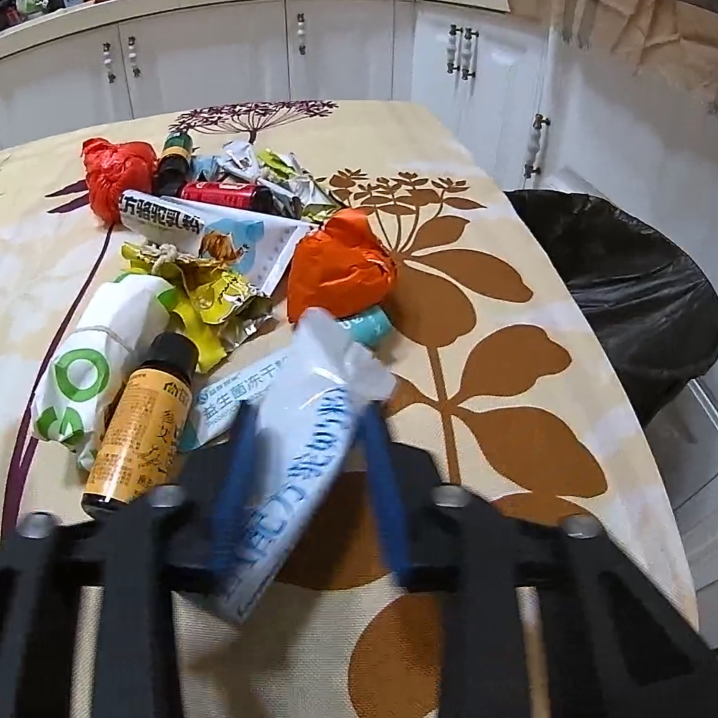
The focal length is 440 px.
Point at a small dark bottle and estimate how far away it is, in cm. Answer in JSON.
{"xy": [173, 161], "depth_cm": 28.3}
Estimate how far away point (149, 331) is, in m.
0.161
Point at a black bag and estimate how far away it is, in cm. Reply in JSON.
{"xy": [627, 289], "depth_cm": 38.3}
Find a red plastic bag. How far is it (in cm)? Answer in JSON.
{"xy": [116, 172], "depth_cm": 23.3}
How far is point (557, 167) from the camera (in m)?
0.613
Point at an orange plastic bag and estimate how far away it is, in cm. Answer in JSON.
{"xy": [342, 268], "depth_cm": 15.8}
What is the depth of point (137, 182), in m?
0.242
